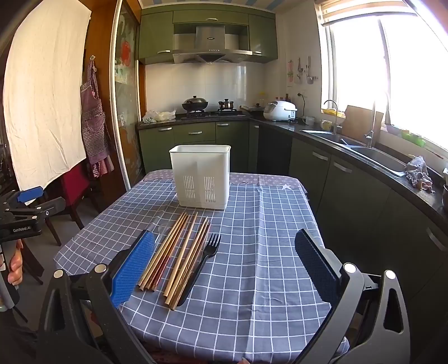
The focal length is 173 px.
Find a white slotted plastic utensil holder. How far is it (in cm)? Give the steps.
Pixel: (201, 176)
Edge pixels: (198, 208), (200, 144)
Apparent span = √((200 − 198)² + (208 − 144)²) = 64 px
Physical span ≈ 16.6 cm
Depth = focal length × physical span ÷ apparent span = 173 × 16.6 ÷ 64 = 44.9 cm
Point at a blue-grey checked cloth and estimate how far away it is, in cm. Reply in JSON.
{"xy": [280, 238], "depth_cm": 34.8}
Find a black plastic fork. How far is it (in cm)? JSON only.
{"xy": [203, 263], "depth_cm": 29.2}
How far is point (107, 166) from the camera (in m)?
1.260
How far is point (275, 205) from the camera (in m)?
0.460
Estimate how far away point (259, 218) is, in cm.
40.6
